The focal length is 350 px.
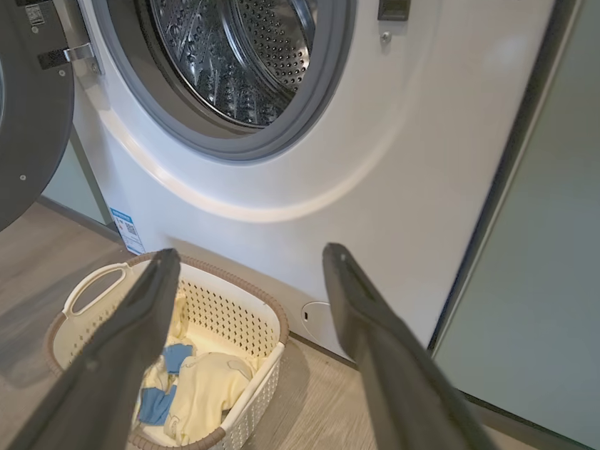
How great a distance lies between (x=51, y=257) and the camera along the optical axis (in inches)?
29.48

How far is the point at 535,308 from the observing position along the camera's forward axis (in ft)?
1.083

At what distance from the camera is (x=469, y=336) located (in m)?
0.386

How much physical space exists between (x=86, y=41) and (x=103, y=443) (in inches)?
20.48

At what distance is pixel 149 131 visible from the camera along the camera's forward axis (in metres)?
0.467

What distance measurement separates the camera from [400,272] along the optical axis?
1.240 ft

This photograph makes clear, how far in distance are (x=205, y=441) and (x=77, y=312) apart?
0.287 meters

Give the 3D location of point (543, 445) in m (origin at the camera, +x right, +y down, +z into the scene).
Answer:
(0.304, 0.276, 0.474)

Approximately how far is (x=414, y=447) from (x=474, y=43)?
0.246 m

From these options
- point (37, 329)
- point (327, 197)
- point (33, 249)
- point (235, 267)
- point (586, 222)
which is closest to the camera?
point (586, 222)

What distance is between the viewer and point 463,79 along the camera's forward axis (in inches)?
9.75

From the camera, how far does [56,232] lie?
32.40 inches

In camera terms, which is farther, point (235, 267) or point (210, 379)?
point (235, 267)

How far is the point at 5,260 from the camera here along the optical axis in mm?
742

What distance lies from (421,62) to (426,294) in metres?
0.226

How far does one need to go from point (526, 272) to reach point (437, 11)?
0.719 ft

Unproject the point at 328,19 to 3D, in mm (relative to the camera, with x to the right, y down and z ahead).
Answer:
(23, -164, 275)

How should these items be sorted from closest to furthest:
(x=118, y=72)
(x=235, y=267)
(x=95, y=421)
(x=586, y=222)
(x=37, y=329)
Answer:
(x=95, y=421) < (x=586, y=222) < (x=118, y=72) < (x=235, y=267) < (x=37, y=329)

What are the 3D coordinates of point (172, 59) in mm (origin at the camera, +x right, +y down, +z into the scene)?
(-169, -221, 438)

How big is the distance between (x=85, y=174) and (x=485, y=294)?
65.1cm

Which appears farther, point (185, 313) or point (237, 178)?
point (185, 313)

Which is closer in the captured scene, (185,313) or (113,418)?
(113,418)

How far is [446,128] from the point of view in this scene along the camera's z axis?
10.71 inches
